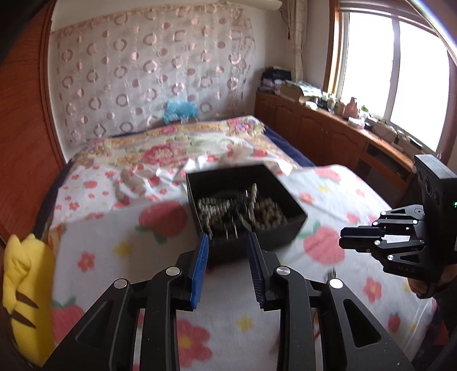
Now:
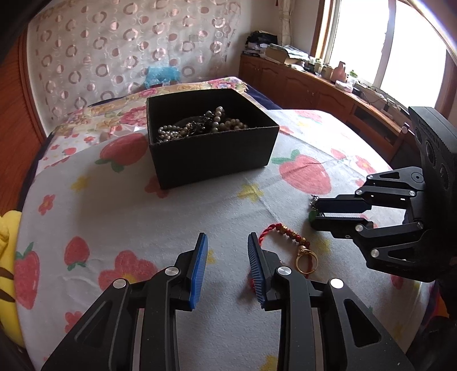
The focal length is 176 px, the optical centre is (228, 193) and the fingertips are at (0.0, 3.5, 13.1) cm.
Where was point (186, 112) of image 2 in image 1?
[223, 186]
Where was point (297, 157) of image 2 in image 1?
[318, 229]
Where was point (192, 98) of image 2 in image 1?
[228, 173]
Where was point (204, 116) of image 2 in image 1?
[241, 196]
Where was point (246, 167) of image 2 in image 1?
[277, 246]
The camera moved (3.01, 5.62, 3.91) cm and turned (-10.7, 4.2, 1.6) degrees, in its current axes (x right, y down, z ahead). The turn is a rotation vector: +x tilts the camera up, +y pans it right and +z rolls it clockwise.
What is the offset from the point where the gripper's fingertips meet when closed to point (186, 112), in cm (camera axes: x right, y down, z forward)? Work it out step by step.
In image 1: (223, 186)
Lens distortion: too large to triangulate
Depth ≈ 23.1 cm
Right of the camera ≈ -6.1 cm
Down from the camera ≈ -11.8 cm
From the fingertips = (right, down, depth) − fingertips = (-6.1, -11.8, 23.1) − (0.0, 3.5, 13.1) = (-6.1, -15.3, 10.0) cm
If I closed now, would that point be between the fingertips? no
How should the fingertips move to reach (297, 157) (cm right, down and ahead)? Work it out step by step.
In image 1: (318, 229)
Lens distortion: too large to triangulate
Depth ≈ 23.1 cm
Right of the camera ≈ 9.7 cm
Down from the camera ≈ -5.2 cm
From the fingertips = (right, down, depth) − fingertips = (9.7, -5.2, 23.1) − (0.0, 3.5, 13.1) = (9.7, -8.7, 10.0) cm
If I closed now, would that point be between the fingertips? no
